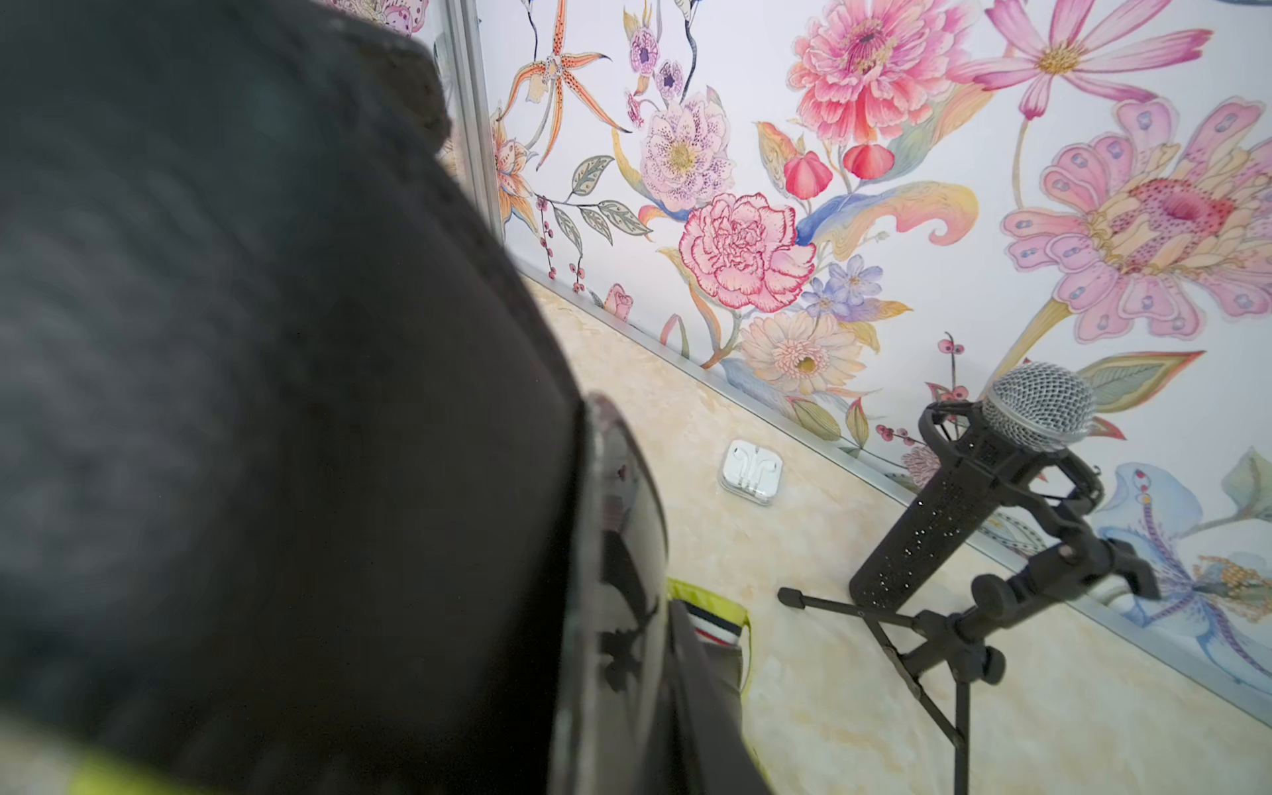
What's the minimum gripper opening that fits around the white earphone case at (750, 472) in m? A rough figure will do. Number only.
0.06
What distance separates the white earphone case at (750, 472) from the camera in m? A rough figure will do. Number only.
0.47
From this vantage point, how far off is the black tripod at (997, 603) in m? A rough figure will do. Number only.
0.25
